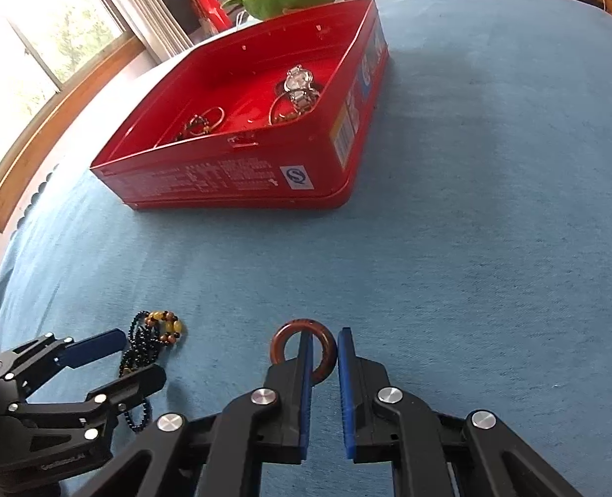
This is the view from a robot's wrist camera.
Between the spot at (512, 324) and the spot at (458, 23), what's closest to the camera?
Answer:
the spot at (512, 324)
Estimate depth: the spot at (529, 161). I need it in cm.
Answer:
15.4 centimetres
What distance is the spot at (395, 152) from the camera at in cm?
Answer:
19.5 centimetres
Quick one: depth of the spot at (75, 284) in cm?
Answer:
26.9 centimetres
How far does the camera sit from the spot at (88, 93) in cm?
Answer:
125.8 centimetres
